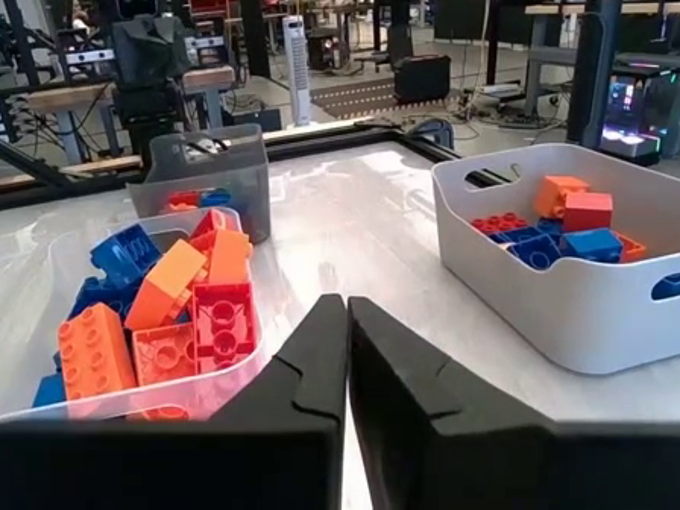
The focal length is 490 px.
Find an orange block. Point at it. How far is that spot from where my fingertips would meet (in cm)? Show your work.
Where the fingertips would meet: pixel (342, 322), depth ≈ 10.9 cm
Orange block: pixel (557, 185), depth ≈ 40.9 cm
Ahead = object depth − fingertip depth = 40.9 − 10.9 = 30.0 cm
Right of the fingertips ≈ 20.9 cm
Down from the fingertips ≈ -6.2 cm
Straight-line distance = √(ahead² + right² + down²) = √(30.0² + 20.9² + (-6.2)²) = 37.1 cm
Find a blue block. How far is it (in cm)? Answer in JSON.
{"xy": [594, 245], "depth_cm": 32.1}
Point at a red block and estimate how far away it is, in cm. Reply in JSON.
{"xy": [588, 214], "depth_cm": 36.0}
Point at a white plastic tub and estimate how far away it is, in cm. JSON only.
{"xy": [577, 305], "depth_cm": 27.1}
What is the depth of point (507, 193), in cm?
44.2
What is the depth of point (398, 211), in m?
0.52
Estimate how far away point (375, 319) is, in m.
0.09
